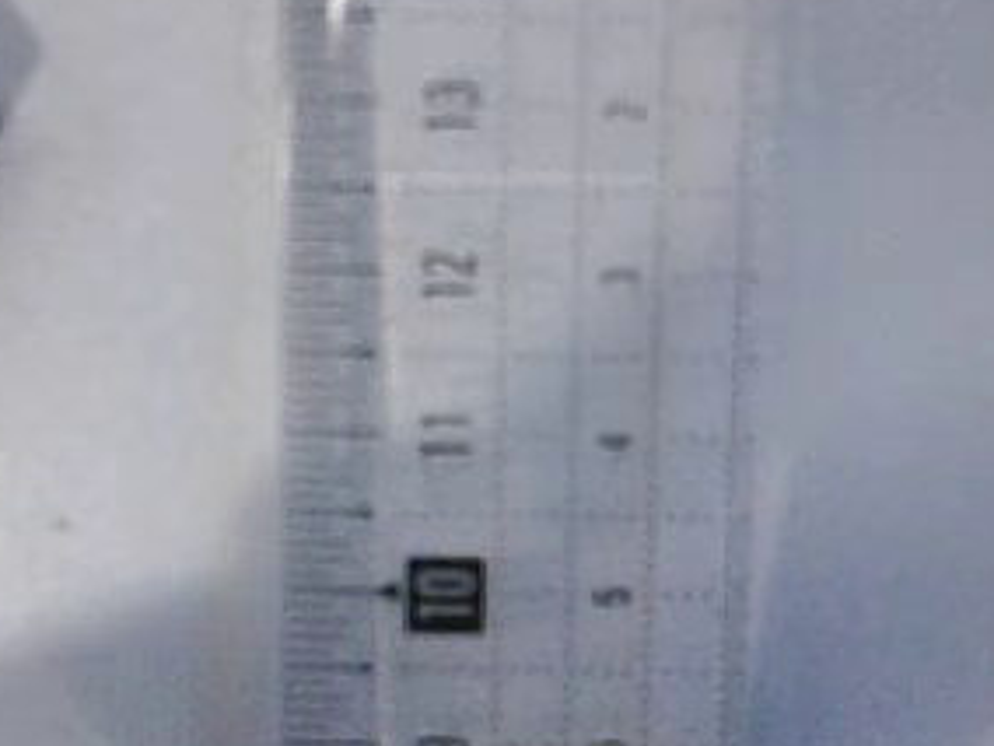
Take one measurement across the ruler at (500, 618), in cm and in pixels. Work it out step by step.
Real span ~ 3.1 cm
Opposite edges: (284, 618), (746, 620)
Apparent span = sqrt((746 - 284)**2 + (620 - 618)**2) = 462 px
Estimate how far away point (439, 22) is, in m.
0.105
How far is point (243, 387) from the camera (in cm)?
11.2
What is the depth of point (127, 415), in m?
0.112
